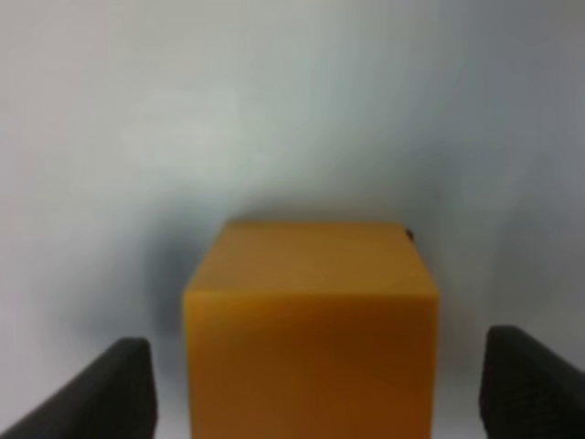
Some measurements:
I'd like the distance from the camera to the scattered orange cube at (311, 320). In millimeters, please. about 86 mm
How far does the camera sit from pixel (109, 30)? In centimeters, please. about 11.9 cm
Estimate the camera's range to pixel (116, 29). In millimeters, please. about 119 mm
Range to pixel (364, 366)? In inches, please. about 3.5 in
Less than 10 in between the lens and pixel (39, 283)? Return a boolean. true
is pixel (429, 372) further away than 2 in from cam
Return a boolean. true
